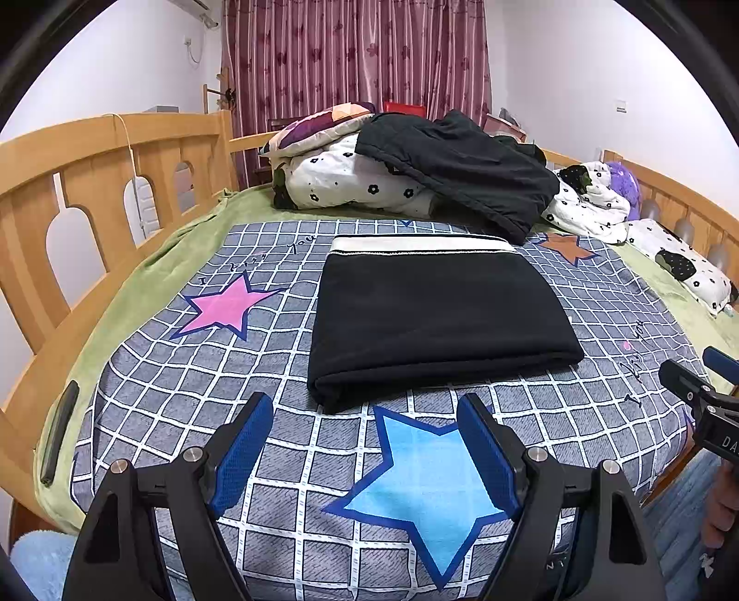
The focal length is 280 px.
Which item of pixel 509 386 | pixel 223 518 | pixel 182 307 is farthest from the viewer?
pixel 182 307

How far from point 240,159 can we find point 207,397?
2.485 meters

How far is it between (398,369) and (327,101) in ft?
8.010

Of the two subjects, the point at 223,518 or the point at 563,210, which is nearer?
the point at 223,518

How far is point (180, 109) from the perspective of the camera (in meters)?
1.146

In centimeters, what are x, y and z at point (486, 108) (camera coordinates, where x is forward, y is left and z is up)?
(190.3, -112.2, 196.1)

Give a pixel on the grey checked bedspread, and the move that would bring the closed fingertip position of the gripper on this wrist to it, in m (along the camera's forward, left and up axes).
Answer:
(194, 398), offset (0.120, 0.177, -0.046)

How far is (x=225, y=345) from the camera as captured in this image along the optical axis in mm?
320

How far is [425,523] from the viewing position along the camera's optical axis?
0.162 metres

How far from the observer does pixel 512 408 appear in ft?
0.791

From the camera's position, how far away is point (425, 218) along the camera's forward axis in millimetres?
697

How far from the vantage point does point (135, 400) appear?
232mm

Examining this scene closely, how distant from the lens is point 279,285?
43.1 centimetres

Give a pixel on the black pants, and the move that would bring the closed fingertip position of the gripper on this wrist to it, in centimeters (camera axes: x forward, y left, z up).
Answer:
[434,318], offset (16.1, -7.3, 3.7)

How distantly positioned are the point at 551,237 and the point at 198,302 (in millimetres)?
812

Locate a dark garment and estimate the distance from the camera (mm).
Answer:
(457, 167), 560 mm

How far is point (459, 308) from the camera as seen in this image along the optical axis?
307 millimetres

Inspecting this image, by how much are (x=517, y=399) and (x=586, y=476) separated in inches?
8.39

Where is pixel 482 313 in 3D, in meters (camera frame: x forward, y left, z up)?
(0.298, -0.131, 0.008)

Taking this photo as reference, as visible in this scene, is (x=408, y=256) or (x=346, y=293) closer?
(x=346, y=293)
